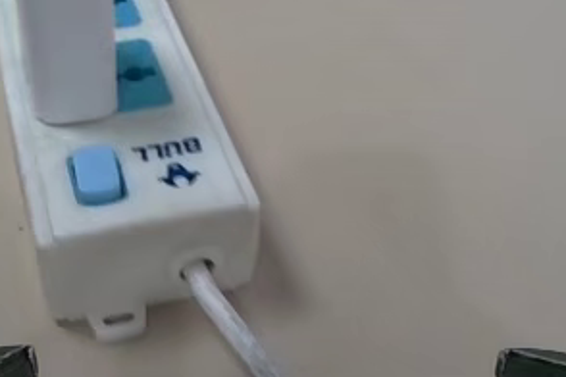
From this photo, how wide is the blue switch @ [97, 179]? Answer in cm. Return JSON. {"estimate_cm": 1.2}
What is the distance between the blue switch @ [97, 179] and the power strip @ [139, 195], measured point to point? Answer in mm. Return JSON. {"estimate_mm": 11}
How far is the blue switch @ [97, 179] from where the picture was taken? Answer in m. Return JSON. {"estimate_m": 0.185}
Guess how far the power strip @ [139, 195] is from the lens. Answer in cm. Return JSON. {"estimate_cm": 18.7}
